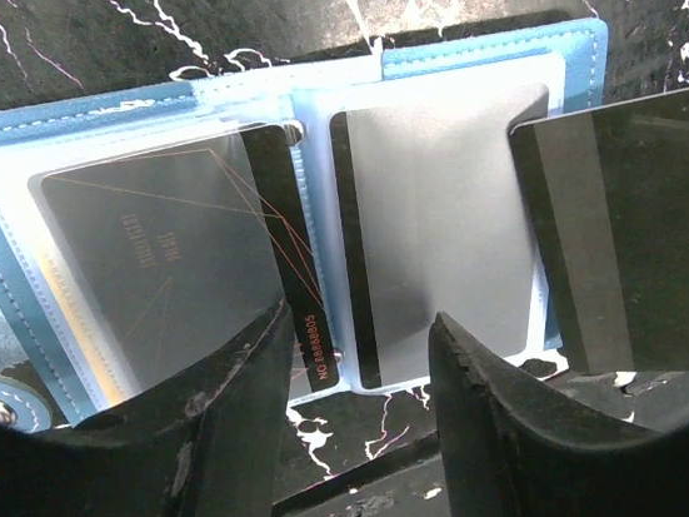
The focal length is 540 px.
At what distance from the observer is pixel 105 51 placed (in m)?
0.12

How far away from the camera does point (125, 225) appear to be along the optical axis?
12.5 centimetres

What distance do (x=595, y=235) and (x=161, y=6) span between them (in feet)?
0.38

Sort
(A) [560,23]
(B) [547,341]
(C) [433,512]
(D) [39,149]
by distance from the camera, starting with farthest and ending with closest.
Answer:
(C) [433,512]
(B) [547,341]
(A) [560,23]
(D) [39,149]

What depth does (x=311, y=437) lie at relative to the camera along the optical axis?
188 millimetres

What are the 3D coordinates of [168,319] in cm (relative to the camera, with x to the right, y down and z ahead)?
(-4.5, 1.6, 13.9)

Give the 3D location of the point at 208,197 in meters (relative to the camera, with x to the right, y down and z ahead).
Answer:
(-0.031, -0.014, 0.126)

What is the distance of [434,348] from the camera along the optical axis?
11.2cm

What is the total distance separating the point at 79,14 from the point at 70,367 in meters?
0.08

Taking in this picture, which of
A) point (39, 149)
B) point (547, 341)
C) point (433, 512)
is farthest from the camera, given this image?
point (433, 512)

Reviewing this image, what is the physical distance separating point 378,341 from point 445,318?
0.03m

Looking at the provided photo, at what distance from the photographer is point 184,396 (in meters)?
0.09

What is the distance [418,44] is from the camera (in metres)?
0.13

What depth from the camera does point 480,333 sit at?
0.17 metres

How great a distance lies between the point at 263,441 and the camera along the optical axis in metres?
0.10

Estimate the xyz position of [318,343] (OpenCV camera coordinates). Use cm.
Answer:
(-0.7, 2.4, 15.4)

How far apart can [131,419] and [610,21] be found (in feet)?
0.47

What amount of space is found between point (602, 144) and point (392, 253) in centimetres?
5.7

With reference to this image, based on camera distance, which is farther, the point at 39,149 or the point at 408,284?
the point at 408,284

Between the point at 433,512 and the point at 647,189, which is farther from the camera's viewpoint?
the point at 433,512

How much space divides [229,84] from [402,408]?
0.12 metres

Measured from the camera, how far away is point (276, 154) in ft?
0.41

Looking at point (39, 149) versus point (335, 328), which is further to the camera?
point (335, 328)
